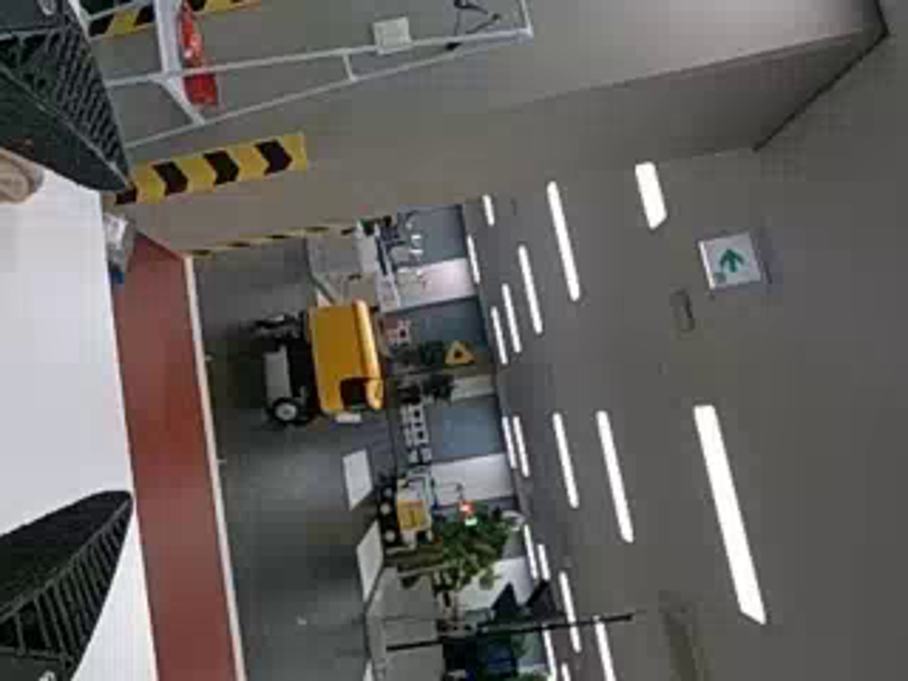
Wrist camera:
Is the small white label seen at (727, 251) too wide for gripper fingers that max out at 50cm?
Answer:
No.
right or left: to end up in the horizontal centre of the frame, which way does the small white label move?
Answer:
Left.
